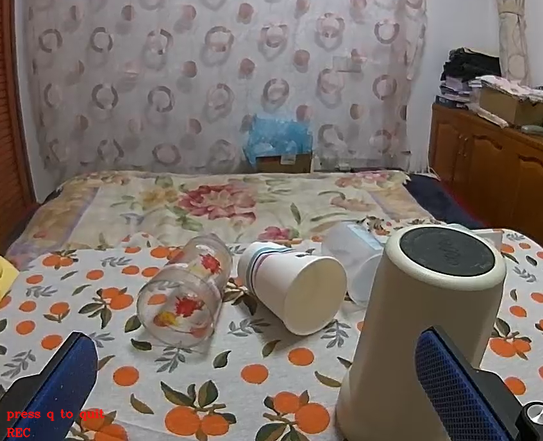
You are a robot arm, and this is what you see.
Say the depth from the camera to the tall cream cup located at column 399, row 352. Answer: 0.6 ft
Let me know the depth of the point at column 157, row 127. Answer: 7.0 ft
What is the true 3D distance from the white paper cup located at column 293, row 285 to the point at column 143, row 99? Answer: 6.7 ft
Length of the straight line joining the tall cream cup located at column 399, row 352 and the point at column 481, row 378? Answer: 0.4 ft
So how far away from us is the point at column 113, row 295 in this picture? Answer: 1.2 ft
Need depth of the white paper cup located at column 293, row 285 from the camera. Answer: 1.0 ft
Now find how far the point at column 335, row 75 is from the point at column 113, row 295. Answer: 6.7 ft
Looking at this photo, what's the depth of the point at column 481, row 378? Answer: 0.3 ft
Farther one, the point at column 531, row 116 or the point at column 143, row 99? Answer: The point at column 143, row 99
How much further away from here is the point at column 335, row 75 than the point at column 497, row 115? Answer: 1.4 ft
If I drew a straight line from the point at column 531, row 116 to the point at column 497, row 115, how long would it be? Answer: 0.6 ft
